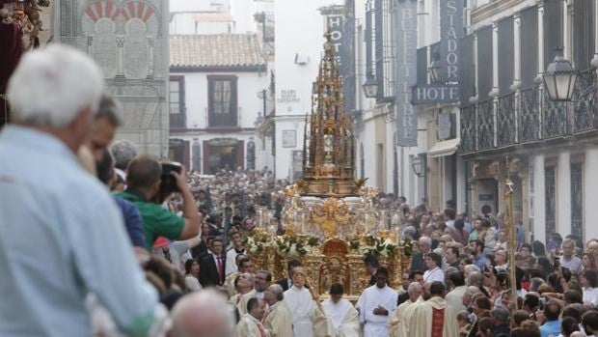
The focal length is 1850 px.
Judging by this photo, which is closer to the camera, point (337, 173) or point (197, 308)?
point (197, 308)

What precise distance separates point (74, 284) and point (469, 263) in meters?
18.5

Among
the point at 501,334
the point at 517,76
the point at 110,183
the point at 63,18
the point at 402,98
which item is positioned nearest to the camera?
the point at 110,183

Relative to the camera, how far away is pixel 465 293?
1842 cm

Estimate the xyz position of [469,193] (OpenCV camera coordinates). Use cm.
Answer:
(363, 53, 3938)

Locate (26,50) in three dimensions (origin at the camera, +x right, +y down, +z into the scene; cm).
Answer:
(-186, -80, 1259)

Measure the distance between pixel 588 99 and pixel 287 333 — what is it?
1023cm

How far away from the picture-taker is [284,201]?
27219 millimetres

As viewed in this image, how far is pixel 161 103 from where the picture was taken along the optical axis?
84.6 ft

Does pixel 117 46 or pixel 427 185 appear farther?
pixel 427 185

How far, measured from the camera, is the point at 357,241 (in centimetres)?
2367

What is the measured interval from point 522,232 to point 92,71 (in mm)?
25606

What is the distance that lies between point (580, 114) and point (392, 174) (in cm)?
2433

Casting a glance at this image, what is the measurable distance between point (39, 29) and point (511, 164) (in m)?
21.3

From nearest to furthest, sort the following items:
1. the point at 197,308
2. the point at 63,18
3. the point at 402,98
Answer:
the point at 197,308 → the point at 63,18 → the point at 402,98

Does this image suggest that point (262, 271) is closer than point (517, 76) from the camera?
Yes

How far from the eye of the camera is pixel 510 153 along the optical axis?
3462 cm

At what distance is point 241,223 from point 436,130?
1461 centimetres

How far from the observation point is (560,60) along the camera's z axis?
23.3 metres

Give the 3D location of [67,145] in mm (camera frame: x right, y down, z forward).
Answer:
(-569, -57, 4547)

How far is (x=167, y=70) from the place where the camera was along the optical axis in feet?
86.2

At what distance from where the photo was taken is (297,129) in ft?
255

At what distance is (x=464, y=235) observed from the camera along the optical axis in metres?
30.3
